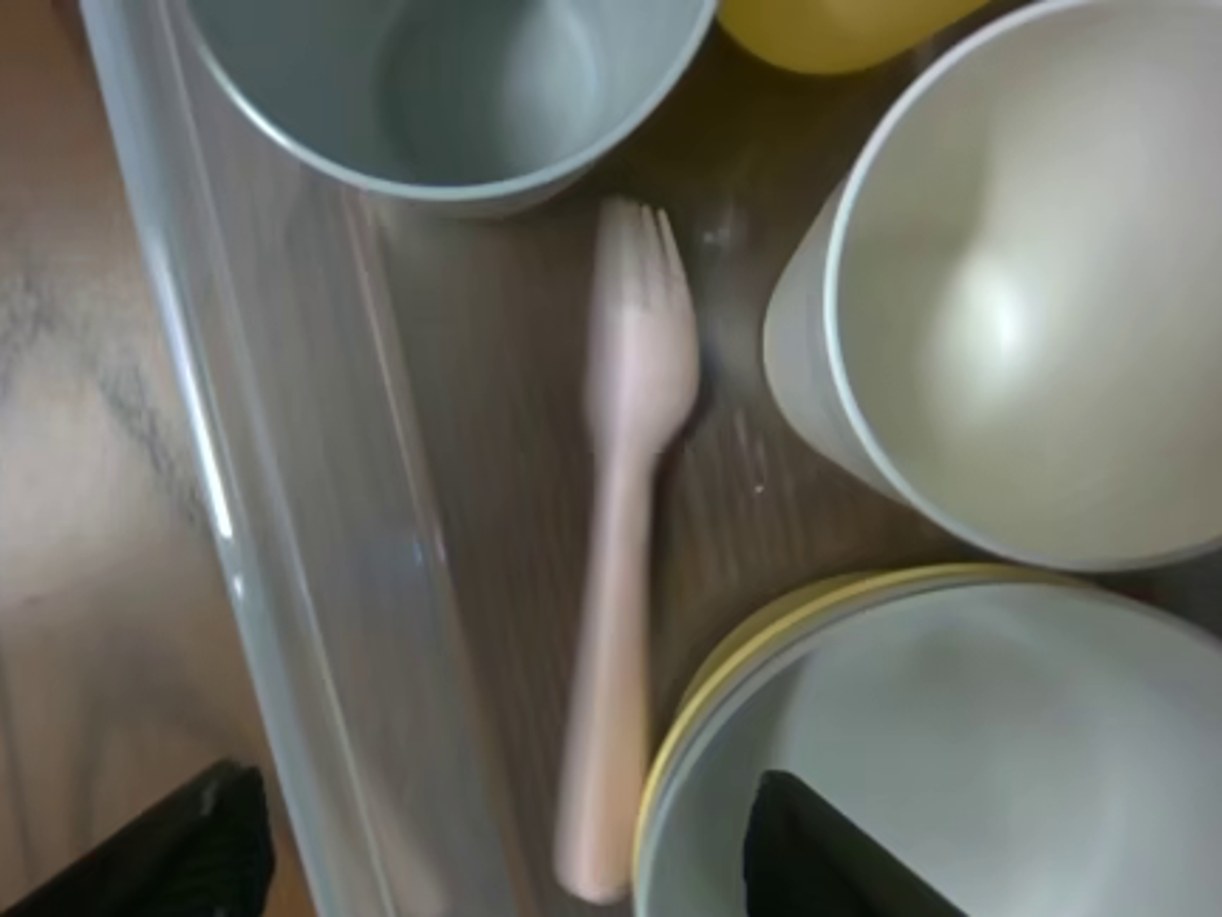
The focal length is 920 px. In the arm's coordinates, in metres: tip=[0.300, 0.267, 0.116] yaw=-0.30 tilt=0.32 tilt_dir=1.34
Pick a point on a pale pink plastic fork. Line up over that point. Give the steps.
Pale pink plastic fork: at (609, 539)
Spot straight below the gripper: (510, 595)
Error right in the image ≈ 0.023 m
Error up in the image ≈ 0.014 m
Image right, in the arm's axes = (cos(yaw), sin(yaw)) = (cos(-0.30), sin(-0.30)) = (0.955, -0.296)
Image up, in the arm's axes = (-sin(yaw), cos(yaw)) = (0.296, 0.955)
Move = error right × image right + error up × image up = 0.023 × (0.955, -0.296) + 0.014 × (0.296, 0.955) = (0.026, 0.007) m
Goal = tip + move = (0.300, 0.267) + (0.026, 0.007) = (0.326, 0.274) m
Distance to move = √(0.026² + 0.007²) = 0.027 m
Lined up already (within 0.02 m)? 0.027 ≥ 0.02, so no
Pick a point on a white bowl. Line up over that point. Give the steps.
White bowl: at (988, 808)
Spot straight below the gripper: (510, 595)
Error right in the image ≈ 0.113 m
Error up in the image ≈ -0.047 m
Image right, in the arm's axes = (cos(yaw), sin(yaw)) = (cos(-0.30), sin(-0.30)) = (0.955, -0.296)
Image up, in the arm's axes = (-sin(yaw), cos(yaw)) = (0.296, 0.955)
Move = error right × image right + error up × image up = 0.113 × (0.955, -0.296) + (-0.047) × (0.296, 0.955) = (0.094, -0.078) m
Goal = tip + move = (0.300, 0.267) + (0.094, -0.078) = (0.394, 0.189) m
Distance to move = √(0.094² + (-0.078)²) = 0.122 m
Lined up already (within 0.02 m)? 0.122 ≥ 0.02, so no
